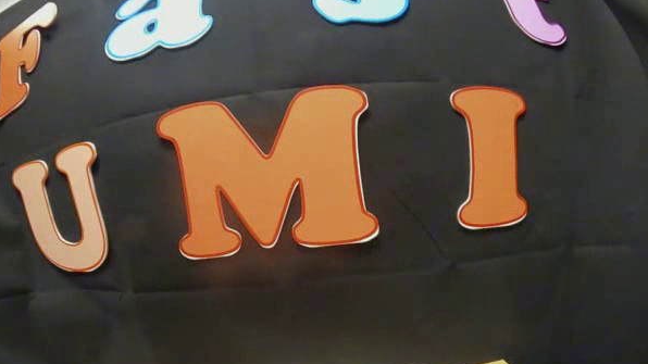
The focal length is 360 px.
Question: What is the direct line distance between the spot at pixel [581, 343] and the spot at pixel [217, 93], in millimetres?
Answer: They're about 1081 mm apart.

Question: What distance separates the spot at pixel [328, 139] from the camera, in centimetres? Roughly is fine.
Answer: Around 58 cm.

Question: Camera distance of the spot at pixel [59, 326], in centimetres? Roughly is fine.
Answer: It's roughly 54 cm from the lens.

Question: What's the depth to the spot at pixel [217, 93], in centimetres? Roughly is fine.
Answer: That's 57 cm.

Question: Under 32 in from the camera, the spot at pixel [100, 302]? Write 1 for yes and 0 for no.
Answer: 1

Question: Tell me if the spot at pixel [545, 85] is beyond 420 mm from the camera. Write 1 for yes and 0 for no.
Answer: 1

